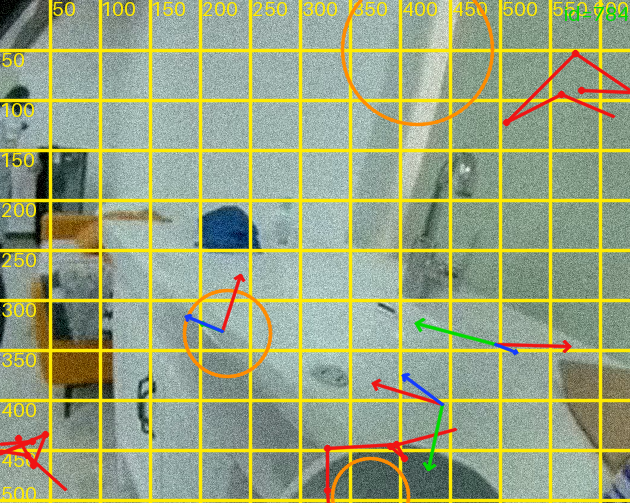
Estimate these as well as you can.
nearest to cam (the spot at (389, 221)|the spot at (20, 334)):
spot at (389, 221)
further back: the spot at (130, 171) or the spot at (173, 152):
spot at (130, 171)
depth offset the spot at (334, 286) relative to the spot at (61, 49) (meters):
-2.5
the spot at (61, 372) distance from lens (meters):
1.0
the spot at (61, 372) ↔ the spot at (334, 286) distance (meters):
1.0
